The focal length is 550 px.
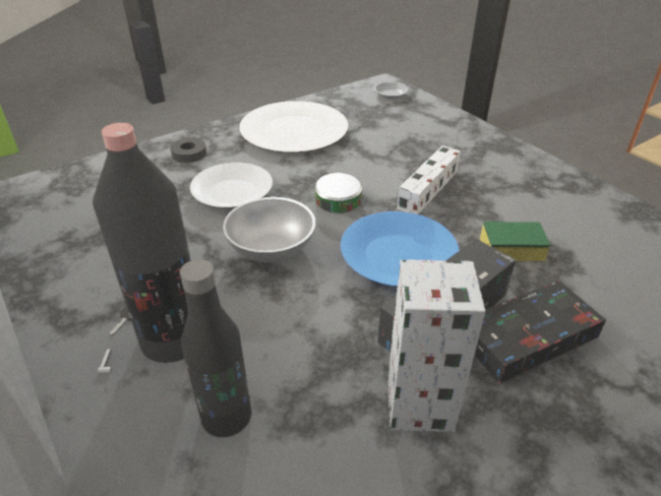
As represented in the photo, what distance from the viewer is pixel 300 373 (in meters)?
0.705

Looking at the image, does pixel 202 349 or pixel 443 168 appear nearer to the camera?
pixel 202 349

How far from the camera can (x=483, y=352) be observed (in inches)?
27.73

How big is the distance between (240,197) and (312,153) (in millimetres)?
213

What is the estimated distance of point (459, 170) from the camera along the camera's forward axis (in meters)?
1.091

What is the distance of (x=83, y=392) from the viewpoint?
684mm

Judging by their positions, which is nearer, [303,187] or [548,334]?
[548,334]

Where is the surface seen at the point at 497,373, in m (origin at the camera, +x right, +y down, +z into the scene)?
(0.210, 0.158, 0.689)

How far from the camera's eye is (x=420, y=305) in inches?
20.36

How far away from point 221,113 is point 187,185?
1.912 metres

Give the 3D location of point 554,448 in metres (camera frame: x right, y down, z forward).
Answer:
(0.255, 0.228, 0.623)

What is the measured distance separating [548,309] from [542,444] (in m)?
0.190

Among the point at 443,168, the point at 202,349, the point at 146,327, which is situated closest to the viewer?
the point at 202,349

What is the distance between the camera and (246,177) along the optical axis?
41.58 inches

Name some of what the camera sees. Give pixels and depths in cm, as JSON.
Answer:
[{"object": "plate", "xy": [230, 184], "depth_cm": 104.3}, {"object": "sponge", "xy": [516, 239], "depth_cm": 86.3}, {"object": "box", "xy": [534, 330], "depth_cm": 71.3}]

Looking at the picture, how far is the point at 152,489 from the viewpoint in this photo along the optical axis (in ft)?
1.927

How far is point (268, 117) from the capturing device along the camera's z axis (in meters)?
1.253

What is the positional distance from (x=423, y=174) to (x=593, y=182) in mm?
349
